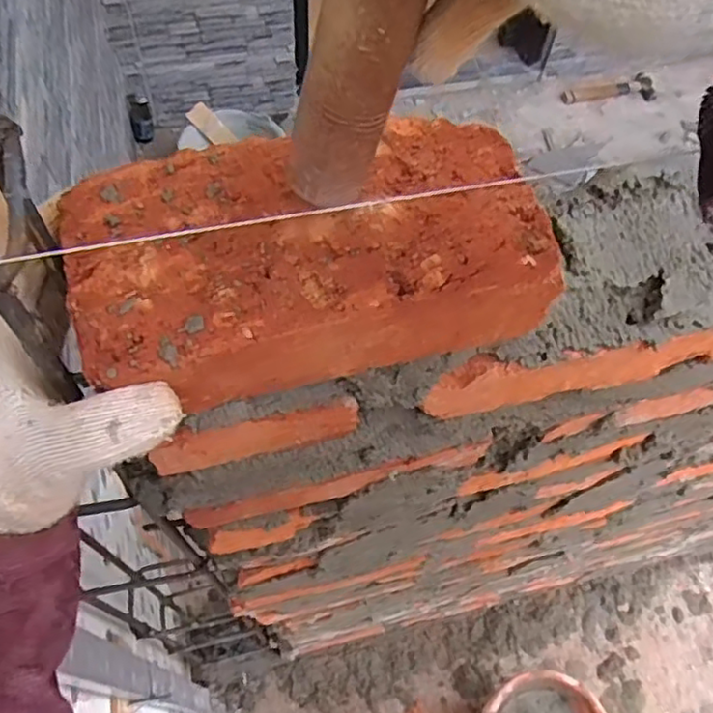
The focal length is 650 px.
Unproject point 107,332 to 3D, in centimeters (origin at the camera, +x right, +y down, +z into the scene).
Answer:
(-9.4, -0.9, 24.5)

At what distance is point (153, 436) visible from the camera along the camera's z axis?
244 mm

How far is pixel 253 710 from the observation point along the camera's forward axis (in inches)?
46.50

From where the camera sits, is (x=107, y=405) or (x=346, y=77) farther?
(x=107, y=405)

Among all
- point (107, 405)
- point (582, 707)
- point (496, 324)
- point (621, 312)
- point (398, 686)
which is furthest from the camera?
point (398, 686)

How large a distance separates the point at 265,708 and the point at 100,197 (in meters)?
1.162

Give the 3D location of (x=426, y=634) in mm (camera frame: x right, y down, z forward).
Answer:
(135, 534, 1248)

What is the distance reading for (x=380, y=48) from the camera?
7.65 inches

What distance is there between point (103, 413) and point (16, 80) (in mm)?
672

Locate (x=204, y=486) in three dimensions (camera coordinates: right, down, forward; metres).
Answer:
(-0.082, 0.070, 0.351)

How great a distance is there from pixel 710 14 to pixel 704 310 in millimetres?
236

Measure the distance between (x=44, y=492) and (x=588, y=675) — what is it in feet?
4.154

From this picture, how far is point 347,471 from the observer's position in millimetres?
377

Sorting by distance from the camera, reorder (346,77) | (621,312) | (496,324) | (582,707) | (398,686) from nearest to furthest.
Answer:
(346,77) → (496,324) → (621,312) → (582,707) → (398,686)

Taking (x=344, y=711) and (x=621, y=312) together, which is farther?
(x=344, y=711)

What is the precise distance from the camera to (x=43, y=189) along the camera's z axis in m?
0.797

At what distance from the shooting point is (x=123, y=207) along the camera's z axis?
0.884 feet

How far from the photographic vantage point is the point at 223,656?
114.5 cm

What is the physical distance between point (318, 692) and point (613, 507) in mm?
755

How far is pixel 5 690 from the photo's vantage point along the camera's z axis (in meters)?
0.263

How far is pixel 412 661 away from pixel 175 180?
116.8cm

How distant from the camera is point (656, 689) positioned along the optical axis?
48.56 inches

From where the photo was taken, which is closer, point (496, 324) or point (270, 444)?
point (496, 324)
